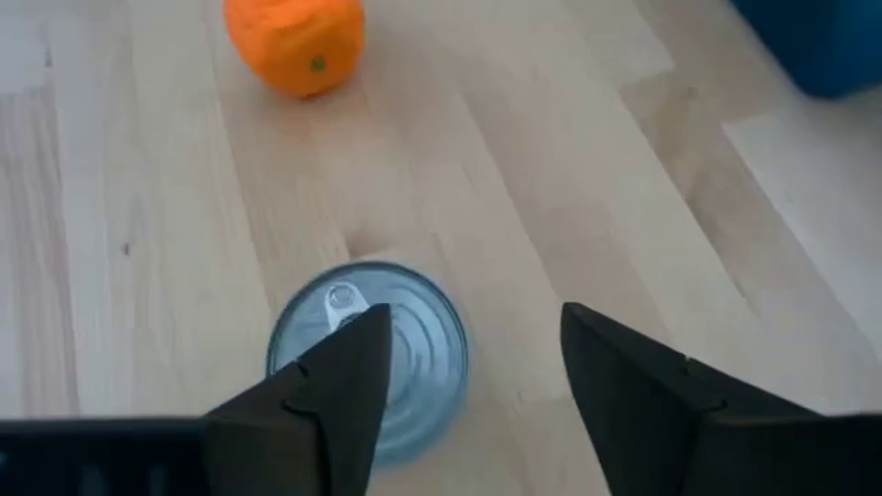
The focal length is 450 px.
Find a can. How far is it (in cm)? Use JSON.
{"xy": [360, 284], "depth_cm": 19.7}
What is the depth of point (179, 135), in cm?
26.4
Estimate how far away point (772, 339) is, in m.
0.23
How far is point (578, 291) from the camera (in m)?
0.24
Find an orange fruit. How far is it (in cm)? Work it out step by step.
Location: (298, 36)
Opposite edges: (237, 48), (363, 48)
Apparent size = 363 - 237 = 126 px
Actual size ≈ 6.6 cm
Depth = focal length × actual size / apparent size = 450 × 6.6 / 126 = 23.6 cm
